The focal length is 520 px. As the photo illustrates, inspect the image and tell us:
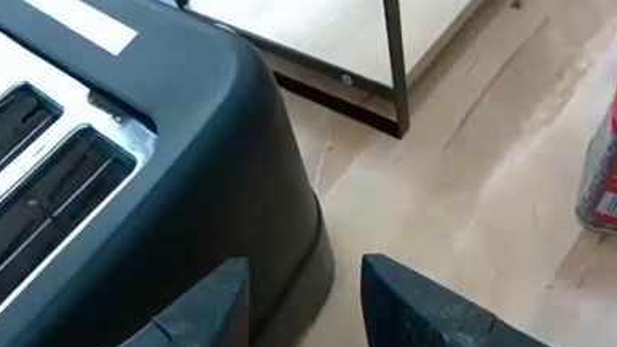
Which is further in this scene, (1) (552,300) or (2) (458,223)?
(2) (458,223)

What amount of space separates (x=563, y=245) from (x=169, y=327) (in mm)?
272

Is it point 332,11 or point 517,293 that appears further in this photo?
point 332,11

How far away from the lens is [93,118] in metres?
0.183

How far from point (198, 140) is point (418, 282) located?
0.309 ft

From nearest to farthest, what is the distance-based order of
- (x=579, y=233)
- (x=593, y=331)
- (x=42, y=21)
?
(x=42, y=21) → (x=593, y=331) → (x=579, y=233)

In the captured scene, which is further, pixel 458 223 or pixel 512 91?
pixel 512 91

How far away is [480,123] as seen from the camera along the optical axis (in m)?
0.352

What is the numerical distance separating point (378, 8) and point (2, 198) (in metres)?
0.276

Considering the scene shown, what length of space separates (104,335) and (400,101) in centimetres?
23.4

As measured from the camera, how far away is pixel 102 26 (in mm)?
197

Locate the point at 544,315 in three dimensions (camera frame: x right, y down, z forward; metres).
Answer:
(0.119, 0.073, 0.273)

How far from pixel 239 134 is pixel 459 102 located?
0.765 feet

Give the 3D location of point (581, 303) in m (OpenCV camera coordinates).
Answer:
(0.136, 0.066, 0.273)

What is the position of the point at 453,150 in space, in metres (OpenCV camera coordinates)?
(0.091, -0.014, 0.343)

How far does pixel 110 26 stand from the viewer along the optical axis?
196mm

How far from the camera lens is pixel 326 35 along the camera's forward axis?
0.360m

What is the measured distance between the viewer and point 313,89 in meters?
0.380

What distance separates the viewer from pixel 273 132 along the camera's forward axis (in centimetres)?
18.6

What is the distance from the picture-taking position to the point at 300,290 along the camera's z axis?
0.258 metres

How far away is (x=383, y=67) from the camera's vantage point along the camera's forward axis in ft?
1.087

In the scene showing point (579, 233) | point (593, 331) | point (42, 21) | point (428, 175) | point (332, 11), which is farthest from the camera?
point (332, 11)
